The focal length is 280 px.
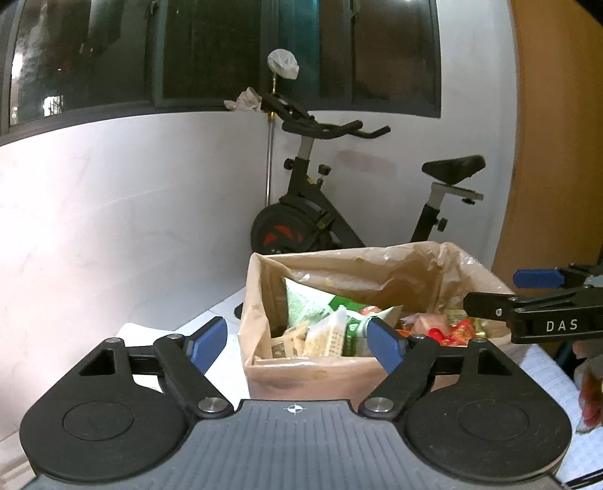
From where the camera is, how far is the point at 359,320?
316 mm

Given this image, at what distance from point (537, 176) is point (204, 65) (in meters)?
1.48

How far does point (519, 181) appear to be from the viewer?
0.55 metres

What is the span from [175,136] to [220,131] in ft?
0.91

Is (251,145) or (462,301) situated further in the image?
(251,145)

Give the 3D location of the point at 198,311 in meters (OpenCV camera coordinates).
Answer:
(-0.549, 0.309, 1.325)

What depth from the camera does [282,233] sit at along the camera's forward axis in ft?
4.66

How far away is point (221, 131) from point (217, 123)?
0.153ft

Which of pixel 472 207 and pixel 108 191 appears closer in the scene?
pixel 108 191

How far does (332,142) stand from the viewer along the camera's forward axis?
144.9 cm

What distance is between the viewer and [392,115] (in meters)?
1.25

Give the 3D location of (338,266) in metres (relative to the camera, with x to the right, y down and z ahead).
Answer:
(0.041, 0.022, 0.380)

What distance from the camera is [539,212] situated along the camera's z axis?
524 mm

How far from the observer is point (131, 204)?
903mm

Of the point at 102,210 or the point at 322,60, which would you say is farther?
the point at 322,60

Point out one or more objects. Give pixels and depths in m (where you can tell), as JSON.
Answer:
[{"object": "brown plastic bag", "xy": [381, 268], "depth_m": 0.391}, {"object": "wooden panel", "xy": [558, 151]}, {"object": "black exercise bike", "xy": [300, 177], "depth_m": 1.335}, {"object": "white table", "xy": [222, 313]}]

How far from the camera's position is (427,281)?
0.41m

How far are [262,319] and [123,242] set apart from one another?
905 mm
